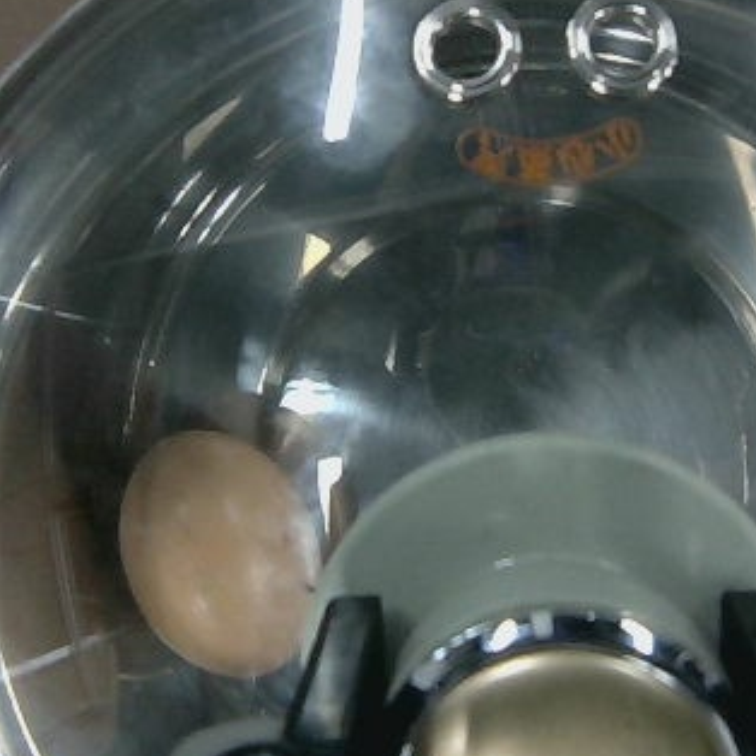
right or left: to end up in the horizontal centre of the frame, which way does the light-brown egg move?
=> Right
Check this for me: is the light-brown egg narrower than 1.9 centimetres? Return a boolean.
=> False
